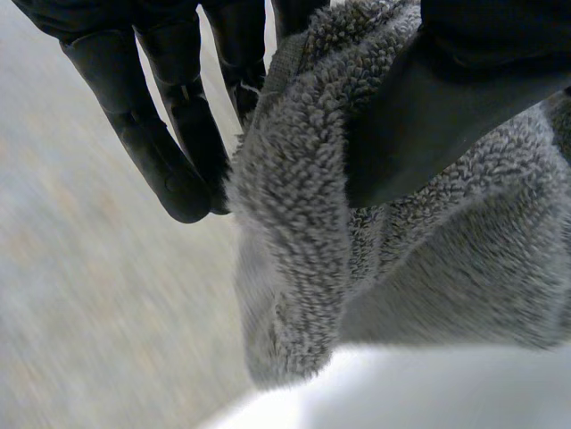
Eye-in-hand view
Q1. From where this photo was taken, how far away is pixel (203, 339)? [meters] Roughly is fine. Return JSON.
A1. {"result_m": 0.59}

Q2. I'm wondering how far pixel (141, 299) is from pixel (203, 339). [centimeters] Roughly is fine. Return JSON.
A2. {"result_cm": 12}

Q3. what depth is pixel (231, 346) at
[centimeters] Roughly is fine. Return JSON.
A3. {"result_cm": 60}

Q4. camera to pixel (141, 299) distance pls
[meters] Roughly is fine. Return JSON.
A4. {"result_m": 0.58}

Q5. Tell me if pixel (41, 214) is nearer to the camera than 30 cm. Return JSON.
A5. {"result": false}

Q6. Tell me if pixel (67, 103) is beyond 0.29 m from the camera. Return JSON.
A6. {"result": true}

